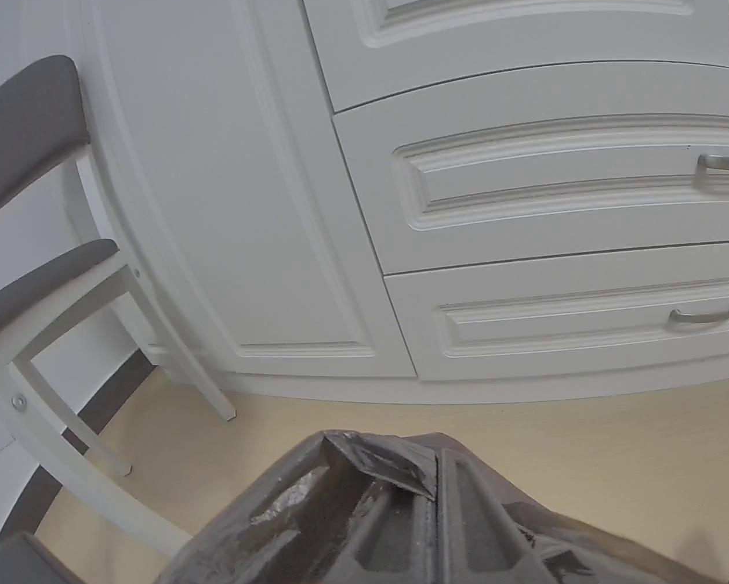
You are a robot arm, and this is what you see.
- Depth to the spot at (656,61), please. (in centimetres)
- It's 13.6 cm away.
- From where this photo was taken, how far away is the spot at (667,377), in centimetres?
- Looks like 28.9 cm.
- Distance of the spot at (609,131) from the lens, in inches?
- 7.4 in.
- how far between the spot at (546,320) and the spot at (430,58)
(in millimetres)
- Close to 302 mm.
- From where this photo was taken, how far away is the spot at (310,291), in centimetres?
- About 41.4 cm.
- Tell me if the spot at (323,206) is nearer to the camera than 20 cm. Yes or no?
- no
